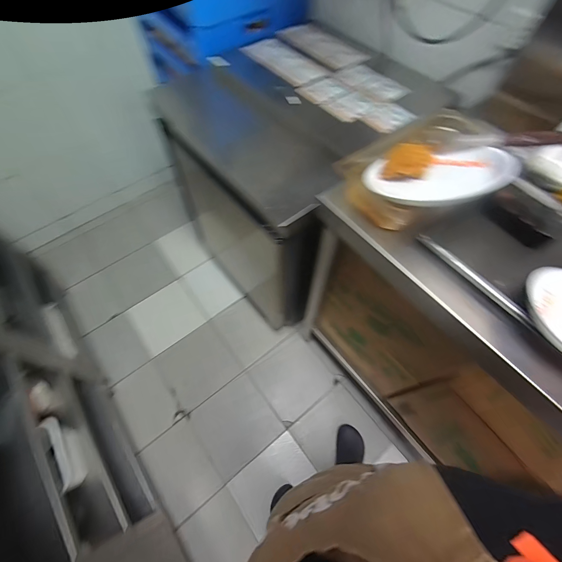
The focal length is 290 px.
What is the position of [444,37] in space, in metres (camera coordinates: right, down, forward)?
(0.414, -0.615, 0.730)

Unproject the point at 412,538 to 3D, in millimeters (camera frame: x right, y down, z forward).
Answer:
(91, 179, 201)

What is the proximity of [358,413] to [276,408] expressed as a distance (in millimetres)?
343

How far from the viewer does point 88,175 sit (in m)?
1.447

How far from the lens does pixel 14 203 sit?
126.8 centimetres

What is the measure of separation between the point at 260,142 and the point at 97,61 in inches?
39.98

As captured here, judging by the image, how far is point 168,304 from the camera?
1403 mm

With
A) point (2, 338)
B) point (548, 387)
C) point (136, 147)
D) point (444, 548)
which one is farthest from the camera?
point (136, 147)

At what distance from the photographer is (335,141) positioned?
74.1 centimetres

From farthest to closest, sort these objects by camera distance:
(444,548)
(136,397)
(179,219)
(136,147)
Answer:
1. (179,219)
2. (136,147)
3. (136,397)
4. (444,548)

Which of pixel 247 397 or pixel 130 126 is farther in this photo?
pixel 130 126

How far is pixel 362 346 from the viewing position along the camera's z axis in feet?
3.180

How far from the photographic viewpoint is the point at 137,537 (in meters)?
0.839

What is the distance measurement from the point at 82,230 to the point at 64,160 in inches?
13.27

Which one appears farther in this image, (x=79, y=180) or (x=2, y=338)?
(x=79, y=180)

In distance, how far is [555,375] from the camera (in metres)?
0.426

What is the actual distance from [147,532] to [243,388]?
1.743 feet

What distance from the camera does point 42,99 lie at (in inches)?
48.18

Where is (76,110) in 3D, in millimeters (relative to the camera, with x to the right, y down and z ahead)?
(-927, -775, 1309)

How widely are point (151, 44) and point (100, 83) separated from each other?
29.4cm

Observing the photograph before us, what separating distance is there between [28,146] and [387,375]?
1720 millimetres

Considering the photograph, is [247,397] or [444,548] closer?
[444,548]

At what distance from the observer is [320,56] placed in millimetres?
888
